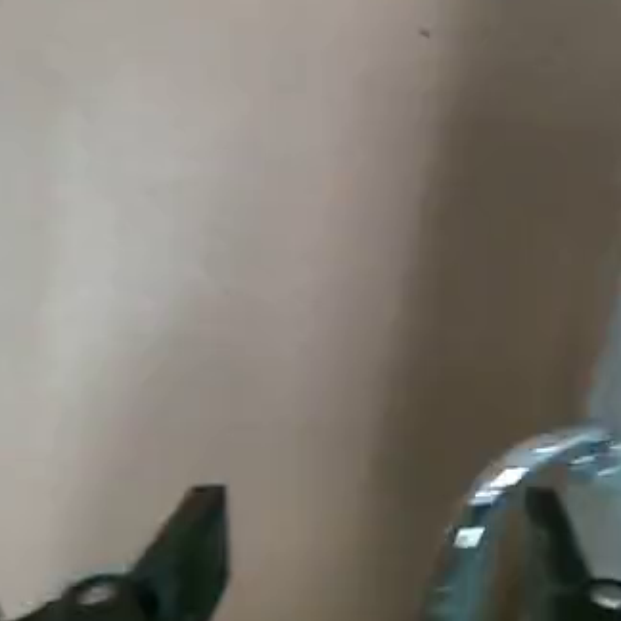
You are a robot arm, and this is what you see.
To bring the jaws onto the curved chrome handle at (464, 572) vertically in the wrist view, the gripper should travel 4.4 centimetres down.
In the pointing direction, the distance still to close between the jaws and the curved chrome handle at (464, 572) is 5.8 centimetres.
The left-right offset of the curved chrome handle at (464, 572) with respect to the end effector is 2.1 centimetres right.
